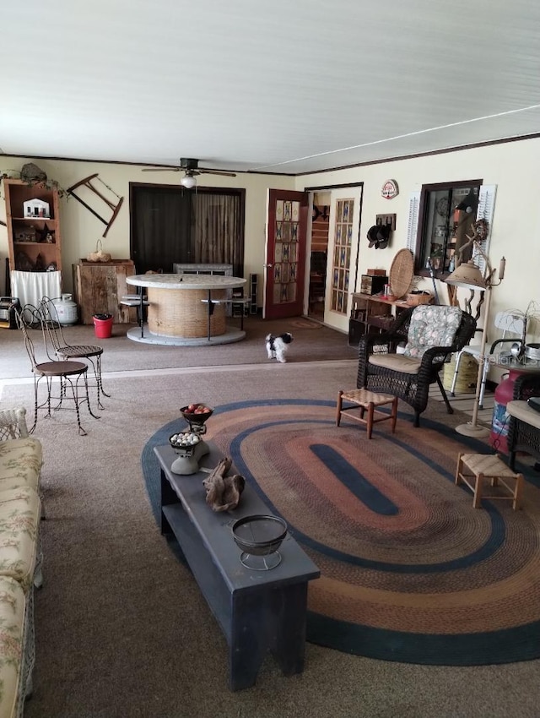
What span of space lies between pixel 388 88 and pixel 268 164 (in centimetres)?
498

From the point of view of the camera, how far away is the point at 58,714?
187 centimetres

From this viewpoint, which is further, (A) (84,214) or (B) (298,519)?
(A) (84,214)

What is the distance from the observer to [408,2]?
2.13 m

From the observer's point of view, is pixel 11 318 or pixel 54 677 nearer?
pixel 54 677

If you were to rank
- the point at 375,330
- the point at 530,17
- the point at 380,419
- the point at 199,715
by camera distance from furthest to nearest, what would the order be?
the point at 375,330 > the point at 380,419 > the point at 530,17 > the point at 199,715

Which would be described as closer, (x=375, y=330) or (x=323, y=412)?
(x=323, y=412)

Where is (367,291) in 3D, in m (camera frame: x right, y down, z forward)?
(1.28, -0.89, 7.38)

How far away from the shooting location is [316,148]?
6.39m

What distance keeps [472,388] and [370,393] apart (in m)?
1.70

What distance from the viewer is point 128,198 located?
8.81 metres

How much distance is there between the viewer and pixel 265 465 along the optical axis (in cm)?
379

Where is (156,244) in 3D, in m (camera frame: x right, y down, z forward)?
(-1.85, -1.86, 9.15)

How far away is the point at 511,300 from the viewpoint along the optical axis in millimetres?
5445

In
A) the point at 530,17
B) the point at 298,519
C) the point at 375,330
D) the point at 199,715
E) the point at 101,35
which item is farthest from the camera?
the point at 375,330

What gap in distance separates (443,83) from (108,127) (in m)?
3.35

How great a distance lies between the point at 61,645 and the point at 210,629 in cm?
58

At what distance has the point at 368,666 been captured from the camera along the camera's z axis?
212 cm

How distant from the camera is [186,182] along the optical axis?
7.40 m

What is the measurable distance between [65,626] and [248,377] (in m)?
3.73

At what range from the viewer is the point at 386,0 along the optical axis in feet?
6.96

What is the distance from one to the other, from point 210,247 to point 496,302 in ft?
17.2

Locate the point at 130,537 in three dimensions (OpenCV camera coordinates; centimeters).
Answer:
(-72, 92, 291)
